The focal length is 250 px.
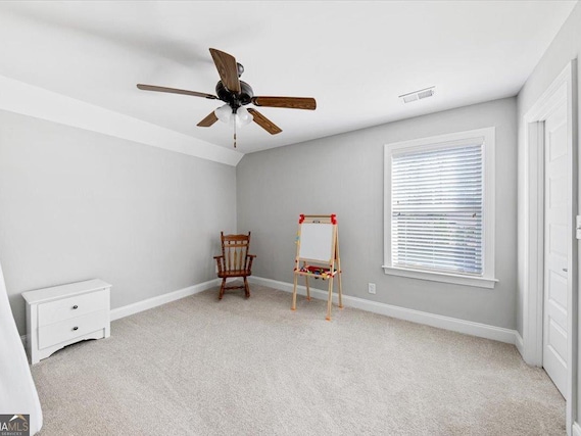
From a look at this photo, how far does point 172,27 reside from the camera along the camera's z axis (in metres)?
1.50

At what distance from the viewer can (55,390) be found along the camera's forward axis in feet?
5.83

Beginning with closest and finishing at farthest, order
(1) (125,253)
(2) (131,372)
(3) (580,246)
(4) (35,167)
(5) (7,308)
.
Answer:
(3) (580,246)
(5) (7,308)
(2) (131,372)
(4) (35,167)
(1) (125,253)

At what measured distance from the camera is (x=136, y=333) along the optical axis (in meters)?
2.62

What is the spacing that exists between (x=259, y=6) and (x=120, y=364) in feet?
9.20

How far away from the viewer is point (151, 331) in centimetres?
267

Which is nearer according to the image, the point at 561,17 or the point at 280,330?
the point at 561,17

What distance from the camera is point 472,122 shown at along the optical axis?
254 cm

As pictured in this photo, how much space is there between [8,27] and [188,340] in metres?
2.66

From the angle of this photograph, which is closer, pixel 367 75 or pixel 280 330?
pixel 367 75

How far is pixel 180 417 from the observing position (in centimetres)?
155

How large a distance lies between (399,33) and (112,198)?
3272 mm

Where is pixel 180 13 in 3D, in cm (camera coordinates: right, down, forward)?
(-62, -116, 141)

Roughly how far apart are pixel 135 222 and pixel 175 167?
94cm

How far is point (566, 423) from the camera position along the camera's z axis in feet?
4.70

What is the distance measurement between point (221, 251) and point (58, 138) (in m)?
2.54

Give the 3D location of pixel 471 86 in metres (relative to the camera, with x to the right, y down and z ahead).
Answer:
(1.59, -1.16, 2.18)

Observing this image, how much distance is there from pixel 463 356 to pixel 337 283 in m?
1.58

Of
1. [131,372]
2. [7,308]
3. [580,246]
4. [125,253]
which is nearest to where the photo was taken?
[580,246]

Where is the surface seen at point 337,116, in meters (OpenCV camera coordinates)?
(0.54, -1.16, 2.86)

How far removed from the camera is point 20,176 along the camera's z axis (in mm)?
2321

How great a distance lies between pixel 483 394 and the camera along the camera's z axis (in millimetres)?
1731
